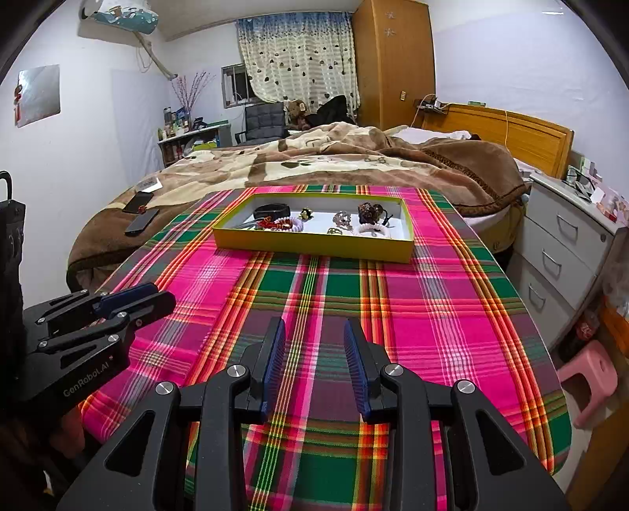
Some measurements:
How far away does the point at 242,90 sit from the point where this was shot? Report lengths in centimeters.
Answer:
around 218.6 centimeters
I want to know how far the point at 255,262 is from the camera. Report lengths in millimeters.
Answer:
around 312 millimeters
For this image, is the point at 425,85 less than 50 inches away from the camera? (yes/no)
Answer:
no
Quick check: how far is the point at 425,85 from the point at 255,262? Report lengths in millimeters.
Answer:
around 2304 millimeters
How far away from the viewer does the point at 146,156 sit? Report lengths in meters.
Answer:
around 1.798 meters
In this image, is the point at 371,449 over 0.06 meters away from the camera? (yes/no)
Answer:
yes
